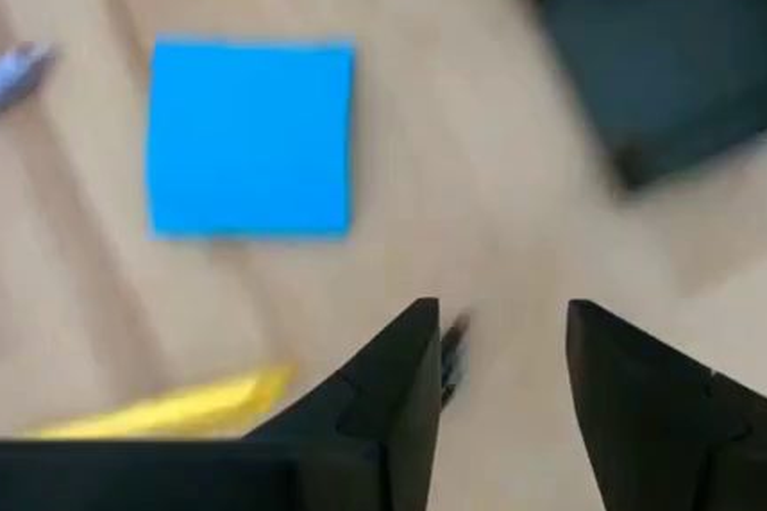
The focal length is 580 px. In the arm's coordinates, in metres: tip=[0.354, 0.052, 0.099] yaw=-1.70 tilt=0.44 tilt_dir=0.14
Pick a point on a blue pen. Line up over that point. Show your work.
Blue pen: at (6, 83)
Where the gripper would land: (508, 290)
Error right in the image ≈ -0.198 m
Error up in the image ≈ 0.080 m
Image right, in the arm's axes = (cos(yaw), sin(yaw)) = (cos(-1.70), sin(-1.70)) = (-0.129, -0.992)
Image up, in the arm's axes = (-sin(yaw), cos(yaw)) = (0.992, -0.129)
Move = error right × image right + error up × image up = -0.198 × (-0.129, -0.992) + 0.080 × (0.992, -0.129) = (0.105, 0.186) m
New position = tip + move = (0.354, 0.052) + (0.105, 0.186) = (0.459, 0.238) m
Length of the move = √(0.105² + 0.186²) = 0.214 m
Lined up already (within 0.02 m)? 0.214 ≥ 0.02, so no
